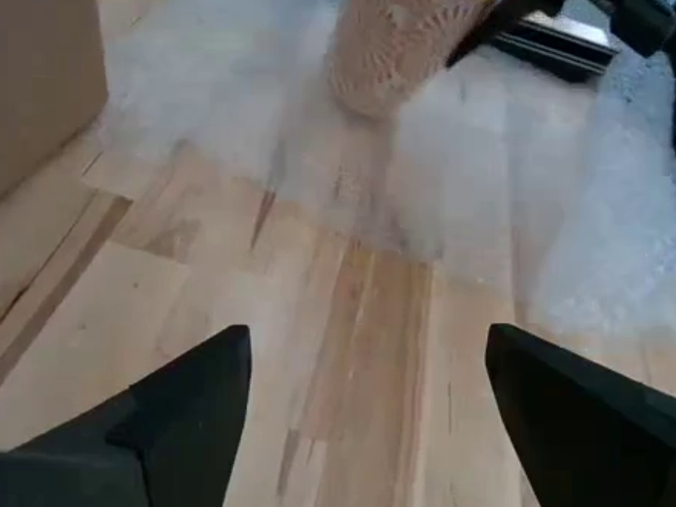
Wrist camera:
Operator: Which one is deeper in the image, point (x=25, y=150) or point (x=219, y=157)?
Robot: point (x=219, y=157)
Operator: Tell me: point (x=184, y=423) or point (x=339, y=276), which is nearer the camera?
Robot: point (x=184, y=423)
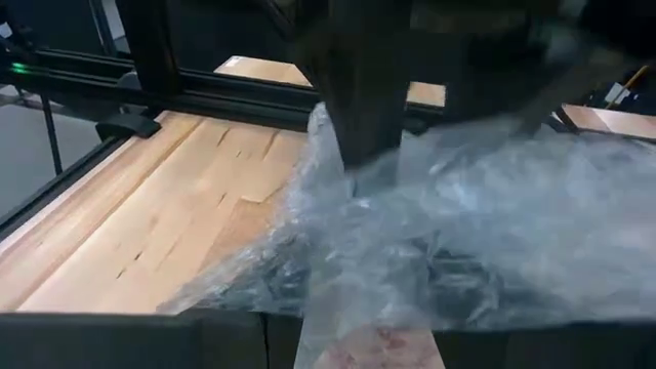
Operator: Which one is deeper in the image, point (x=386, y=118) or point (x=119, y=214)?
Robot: point (x=119, y=214)
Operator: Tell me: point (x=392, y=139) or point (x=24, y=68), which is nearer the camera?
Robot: point (x=392, y=139)
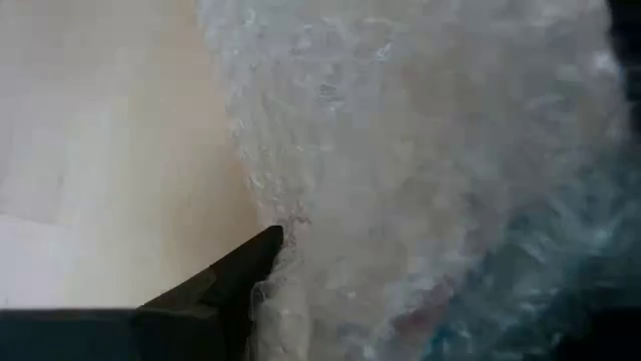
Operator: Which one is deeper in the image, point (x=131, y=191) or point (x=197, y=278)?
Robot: point (x=131, y=191)
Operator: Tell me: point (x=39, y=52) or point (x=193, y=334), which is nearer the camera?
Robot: point (x=193, y=334)
